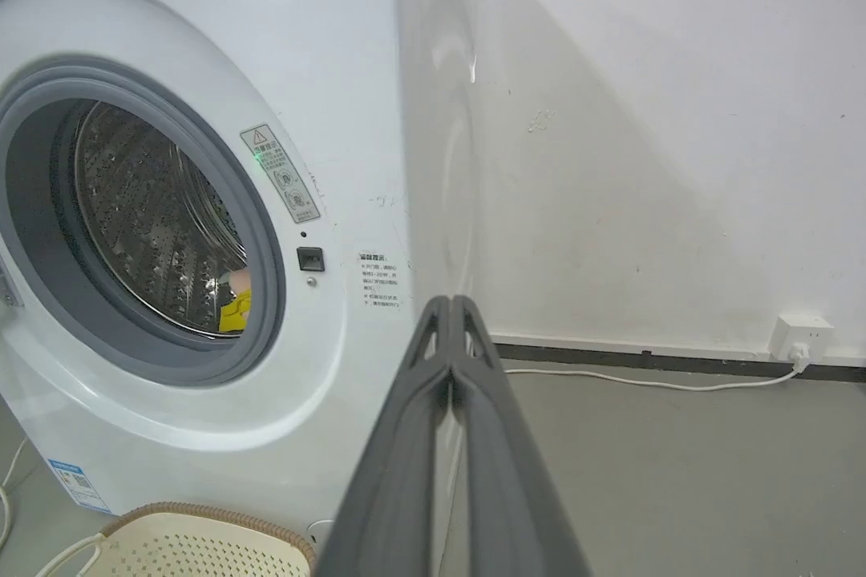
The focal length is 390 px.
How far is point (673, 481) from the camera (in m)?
0.66
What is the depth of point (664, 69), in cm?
66.3
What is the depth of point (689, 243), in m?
0.78
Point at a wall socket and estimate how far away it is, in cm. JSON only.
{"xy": [805, 329], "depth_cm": 78.8}
